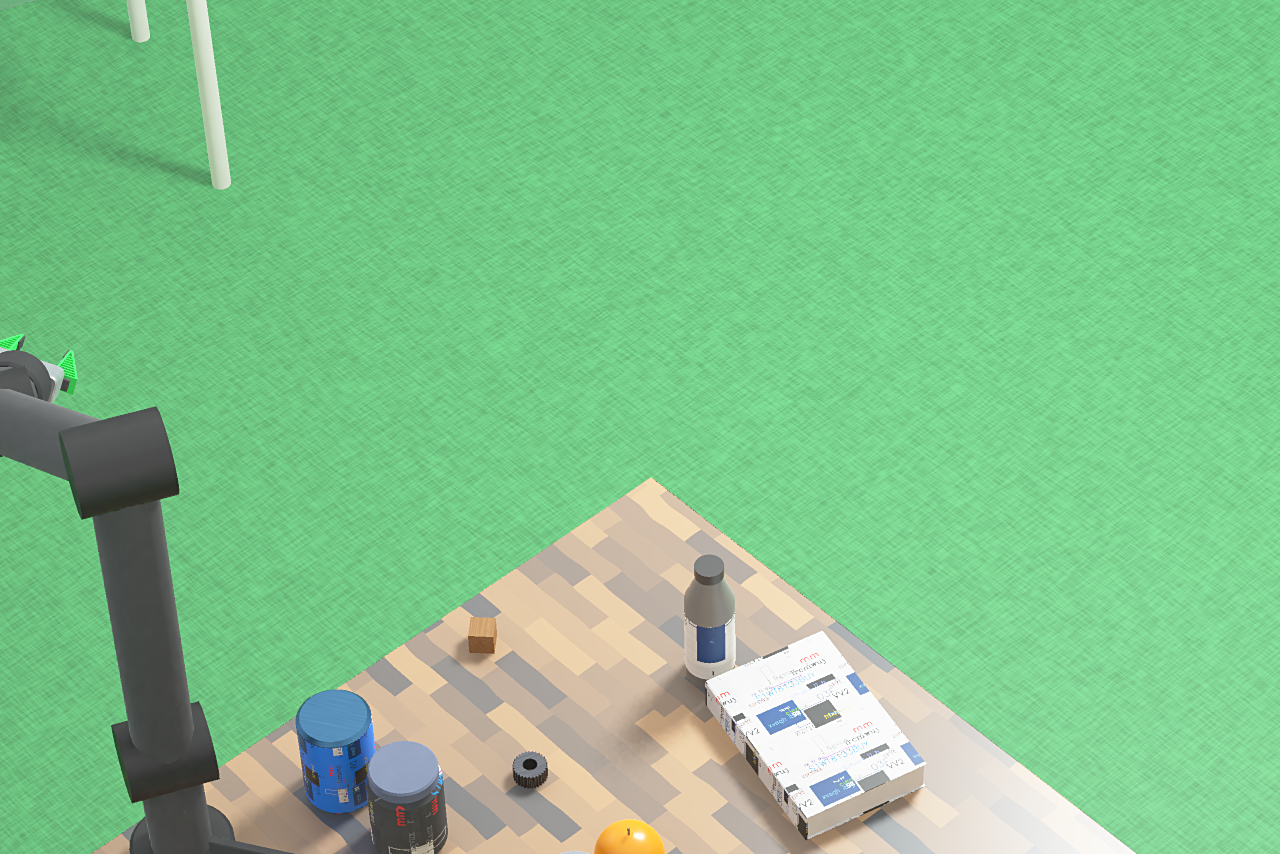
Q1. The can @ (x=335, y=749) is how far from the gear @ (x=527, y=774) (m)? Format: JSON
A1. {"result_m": 0.20}

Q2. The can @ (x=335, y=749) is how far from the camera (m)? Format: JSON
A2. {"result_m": 3.38}

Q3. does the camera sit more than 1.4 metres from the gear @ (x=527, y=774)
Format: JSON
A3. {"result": true}

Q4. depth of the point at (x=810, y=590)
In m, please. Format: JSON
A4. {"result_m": 4.60}

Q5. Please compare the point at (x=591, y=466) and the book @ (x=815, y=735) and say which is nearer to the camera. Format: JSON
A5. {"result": "book @ (x=815, y=735)"}

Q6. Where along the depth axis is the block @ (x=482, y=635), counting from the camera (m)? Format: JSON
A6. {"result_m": 3.58}

